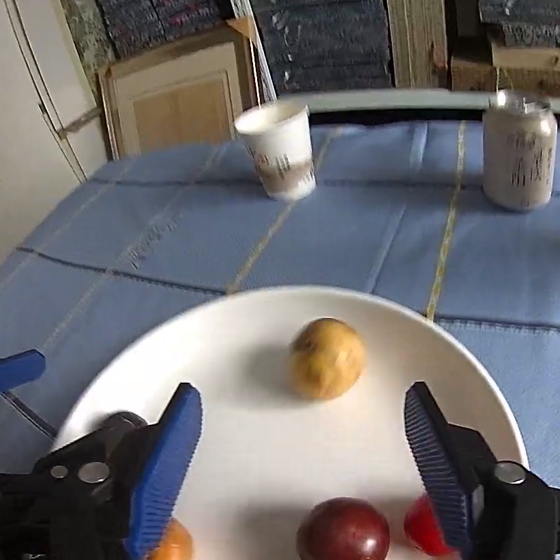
width of the white cup @ (273,131) in scene (inches) = 2.3
the white cup @ (273,131) z distance from camera (inches) = 14.3
